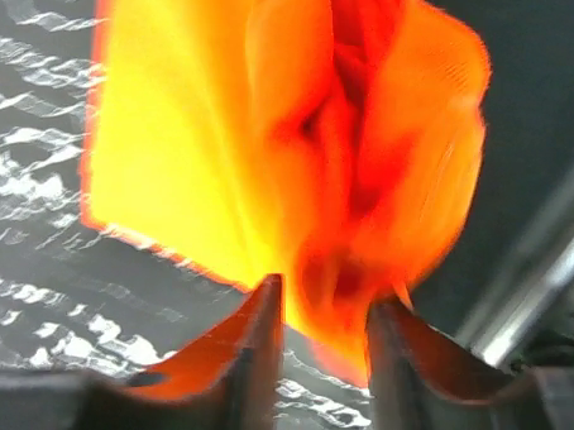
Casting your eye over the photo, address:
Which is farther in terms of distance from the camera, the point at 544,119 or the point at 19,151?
the point at 19,151

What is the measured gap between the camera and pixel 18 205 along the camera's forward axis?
0.379 meters

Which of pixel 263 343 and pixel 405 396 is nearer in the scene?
pixel 405 396

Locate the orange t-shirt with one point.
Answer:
[274, 104]

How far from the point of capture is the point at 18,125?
343 mm

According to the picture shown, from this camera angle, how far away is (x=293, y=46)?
0.154 meters

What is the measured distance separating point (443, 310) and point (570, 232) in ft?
0.298

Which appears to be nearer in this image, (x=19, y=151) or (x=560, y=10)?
(x=560, y=10)

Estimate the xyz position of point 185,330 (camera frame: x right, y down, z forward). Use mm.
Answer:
(-81, 93, 403)

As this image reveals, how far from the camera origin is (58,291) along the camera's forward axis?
16.34 inches

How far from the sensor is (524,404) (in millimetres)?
40

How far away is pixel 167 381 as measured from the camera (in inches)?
2.96

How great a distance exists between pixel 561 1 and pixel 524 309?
0.190 m

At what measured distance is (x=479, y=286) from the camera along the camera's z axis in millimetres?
294

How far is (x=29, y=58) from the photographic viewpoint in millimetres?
315

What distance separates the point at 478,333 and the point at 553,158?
0.137m

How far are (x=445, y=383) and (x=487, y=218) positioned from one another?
222 millimetres

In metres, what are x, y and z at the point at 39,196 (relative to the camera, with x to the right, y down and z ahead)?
(-0.177, -0.013, 0.370)
